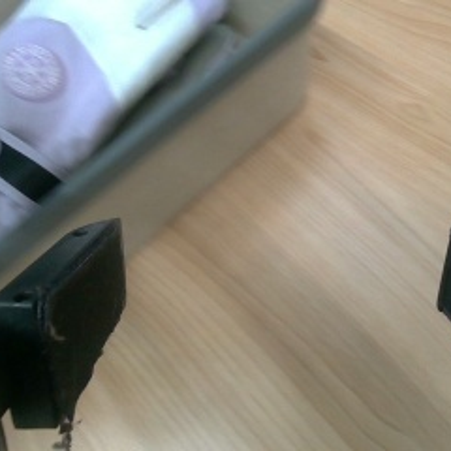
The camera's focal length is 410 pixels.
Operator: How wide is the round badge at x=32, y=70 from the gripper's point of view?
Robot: The round badge at x=32, y=70: about 32 mm.
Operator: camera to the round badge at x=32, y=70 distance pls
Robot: 212 mm from the camera.
